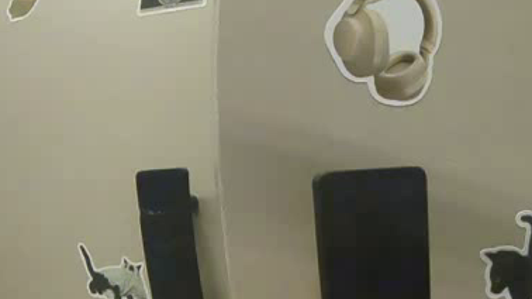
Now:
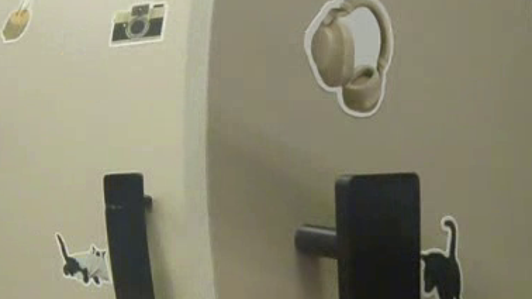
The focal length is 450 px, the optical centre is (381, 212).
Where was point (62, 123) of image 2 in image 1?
[85, 109]
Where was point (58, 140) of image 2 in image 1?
[81, 130]
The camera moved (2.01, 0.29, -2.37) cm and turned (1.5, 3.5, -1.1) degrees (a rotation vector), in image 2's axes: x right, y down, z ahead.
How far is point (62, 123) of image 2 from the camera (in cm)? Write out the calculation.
Same point in image 1: (85, 109)
Lens distortion: too large to triangulate
Depth ≈ 12.4 cm
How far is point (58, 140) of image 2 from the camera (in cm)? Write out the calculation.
Same point in image 1: (81, 130)
Lens distortion: too large to triangulate
Depth ≈ 12.5 cm
